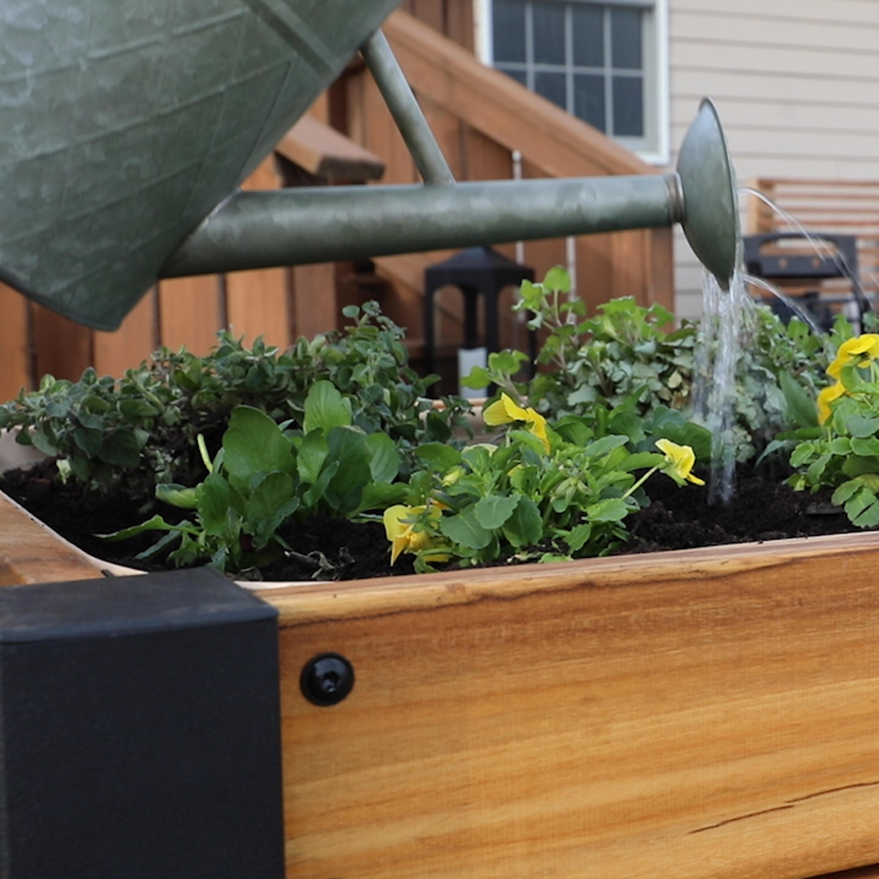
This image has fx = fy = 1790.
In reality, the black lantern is 0.20 m wide.
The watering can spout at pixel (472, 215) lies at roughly 0.98 m from the camera.
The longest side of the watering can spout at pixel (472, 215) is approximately 0.31 m.
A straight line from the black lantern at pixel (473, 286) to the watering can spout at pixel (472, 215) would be 1.82 m long.
